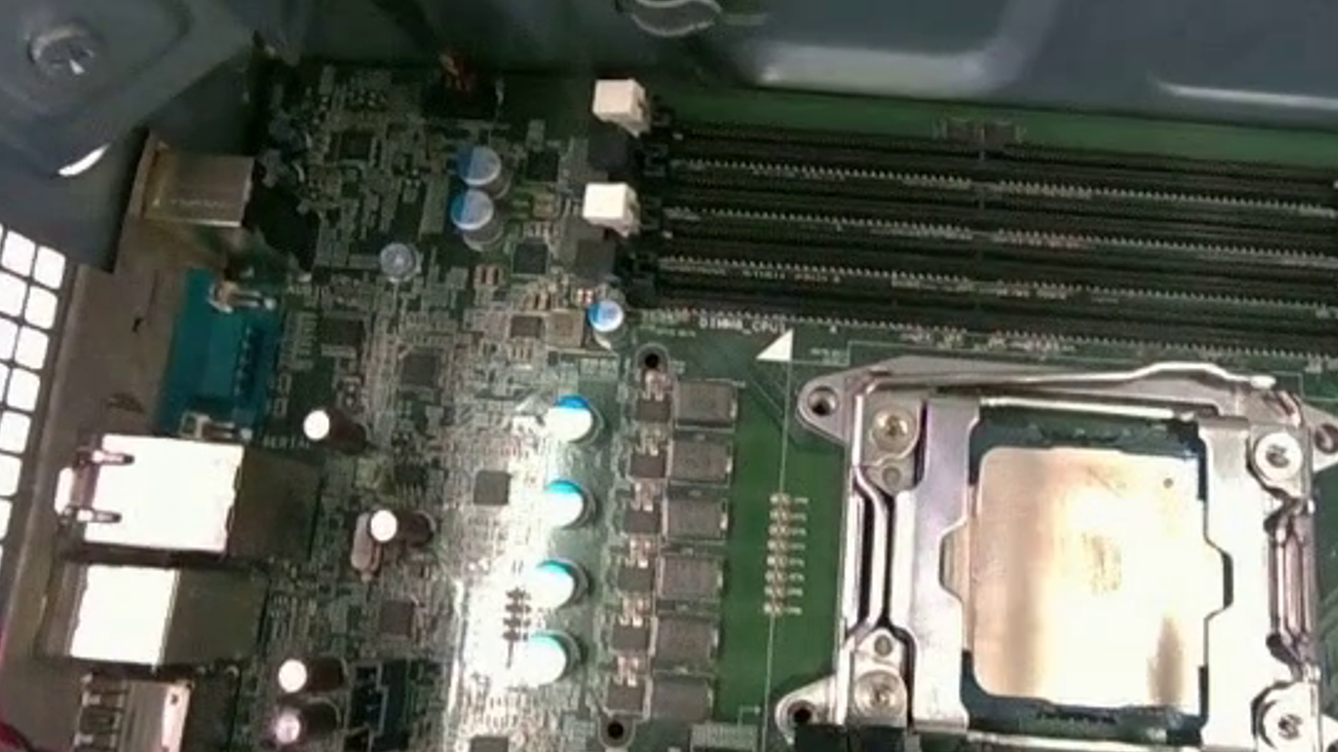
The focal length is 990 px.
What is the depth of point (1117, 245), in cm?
18.9
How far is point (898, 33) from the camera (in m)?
0.184
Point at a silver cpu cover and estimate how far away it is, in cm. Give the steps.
Location: (1077, 551)
Edges: (844, 579), (1315, 583)
Size in pixels = √((1315 − 844)² + (583 − 579)²) = 471 px
True size ≈ 8.2 cm
Depth = focal length × true size ÷ size in pixels = 990 × 8.2 ÷ 471 = 17.2 cm
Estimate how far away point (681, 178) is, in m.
0.187
